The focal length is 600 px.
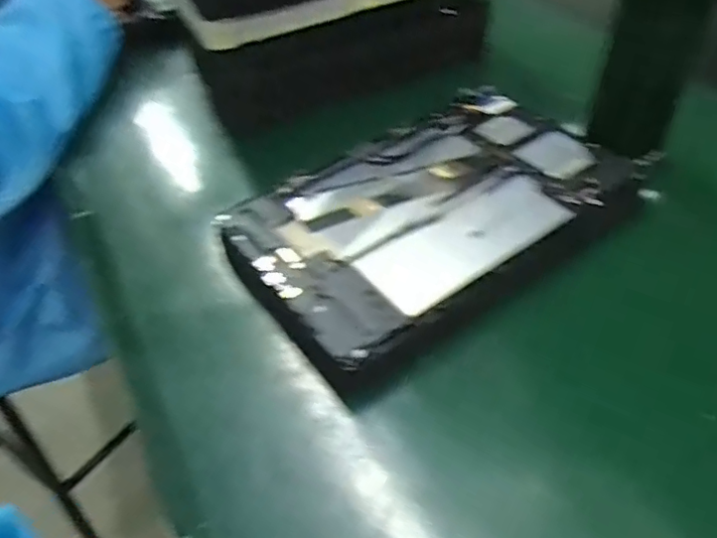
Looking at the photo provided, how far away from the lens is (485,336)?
1.179 feet

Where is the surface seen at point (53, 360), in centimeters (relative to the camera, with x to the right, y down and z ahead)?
(-35.3, 10.6, 69.6)

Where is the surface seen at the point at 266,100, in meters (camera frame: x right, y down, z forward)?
(-0.076, -0.140, 0.500)

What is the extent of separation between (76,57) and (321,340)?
396 mm

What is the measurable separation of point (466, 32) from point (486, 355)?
1.026 ft

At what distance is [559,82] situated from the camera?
57.7cm

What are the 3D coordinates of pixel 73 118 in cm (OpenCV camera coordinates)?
(-24.5, -13.0, 51.9)

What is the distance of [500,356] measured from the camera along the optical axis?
37.5 centimetres

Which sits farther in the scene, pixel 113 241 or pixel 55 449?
pixel 55 449

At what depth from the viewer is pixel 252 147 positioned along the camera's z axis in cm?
54.4

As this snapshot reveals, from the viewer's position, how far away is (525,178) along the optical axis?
1.303ft

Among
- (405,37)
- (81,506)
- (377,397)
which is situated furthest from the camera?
(81,506)

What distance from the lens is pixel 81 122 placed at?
0.522 meters

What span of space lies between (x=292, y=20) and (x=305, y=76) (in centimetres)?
4.7

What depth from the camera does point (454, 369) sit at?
14.01 inches

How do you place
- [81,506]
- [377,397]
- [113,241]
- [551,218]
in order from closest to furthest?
[377,397] → [551,218] → [113,241] → [81,506]

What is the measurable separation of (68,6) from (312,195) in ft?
1.046

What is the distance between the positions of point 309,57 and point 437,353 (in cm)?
28.4

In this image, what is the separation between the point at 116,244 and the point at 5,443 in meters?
0.957

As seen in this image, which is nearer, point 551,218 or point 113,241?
point 551,218

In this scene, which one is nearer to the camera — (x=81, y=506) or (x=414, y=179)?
(x=414, y=179)

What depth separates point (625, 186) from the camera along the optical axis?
38.8 cm

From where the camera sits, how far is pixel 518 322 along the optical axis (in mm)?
373
